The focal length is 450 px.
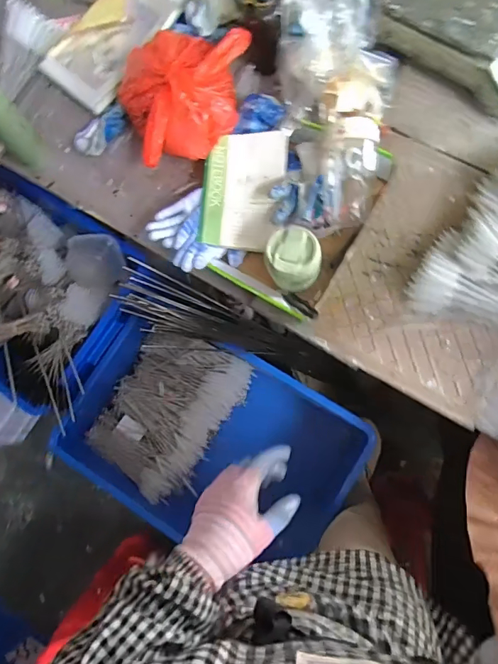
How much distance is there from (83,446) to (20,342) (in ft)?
0.960

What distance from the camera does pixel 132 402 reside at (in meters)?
1.058

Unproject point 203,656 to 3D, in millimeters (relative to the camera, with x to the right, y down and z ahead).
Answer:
(-34, 244, 336)

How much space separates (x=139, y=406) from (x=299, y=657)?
2.623ft

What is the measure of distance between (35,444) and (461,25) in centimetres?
147.4

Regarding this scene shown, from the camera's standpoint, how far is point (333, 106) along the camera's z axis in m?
0.731

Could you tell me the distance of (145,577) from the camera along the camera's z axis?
40.3cm

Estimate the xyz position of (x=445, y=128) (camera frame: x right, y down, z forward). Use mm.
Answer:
(337, -349, 767)

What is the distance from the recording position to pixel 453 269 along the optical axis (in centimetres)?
67.2

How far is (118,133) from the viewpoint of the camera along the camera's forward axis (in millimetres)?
806

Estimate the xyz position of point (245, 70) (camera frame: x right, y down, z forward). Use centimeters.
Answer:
(-0.6, -47.2, 80.7)

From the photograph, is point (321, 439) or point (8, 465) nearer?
point (321, 439)

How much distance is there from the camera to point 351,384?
128.0cm

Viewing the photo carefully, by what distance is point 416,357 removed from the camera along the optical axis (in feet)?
2.342

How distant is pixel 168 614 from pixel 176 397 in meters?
0.673

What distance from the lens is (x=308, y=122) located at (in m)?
0.746

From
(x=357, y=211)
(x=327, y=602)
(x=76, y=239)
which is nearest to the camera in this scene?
(x=327, y=602)

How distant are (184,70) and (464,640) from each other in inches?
36.46

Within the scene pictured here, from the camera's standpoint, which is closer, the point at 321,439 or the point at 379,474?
the point at 321,439

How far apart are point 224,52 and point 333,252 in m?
0.368

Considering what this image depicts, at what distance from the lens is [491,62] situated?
0.682 m

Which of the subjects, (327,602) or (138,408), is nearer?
(327,602)

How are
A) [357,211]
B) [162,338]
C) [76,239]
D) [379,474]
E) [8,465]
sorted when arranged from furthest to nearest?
1. [8,465]
2. [379,474]
3. [162,338]
4. [76,239]
5. [357,211]
